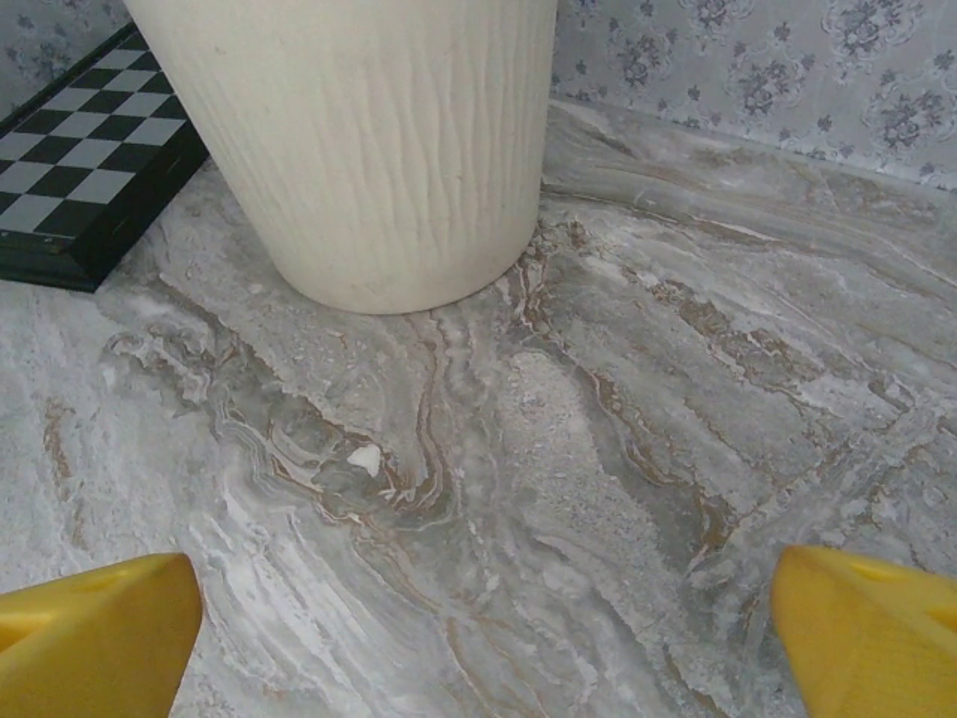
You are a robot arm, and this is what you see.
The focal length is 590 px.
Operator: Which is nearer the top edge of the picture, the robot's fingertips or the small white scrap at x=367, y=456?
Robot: the small white scrap at x=367, y=456
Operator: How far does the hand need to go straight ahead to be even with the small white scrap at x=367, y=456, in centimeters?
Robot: 22.2 centimeters
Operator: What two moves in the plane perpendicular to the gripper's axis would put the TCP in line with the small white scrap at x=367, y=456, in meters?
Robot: 0.068 meters left; 0.130 meters down
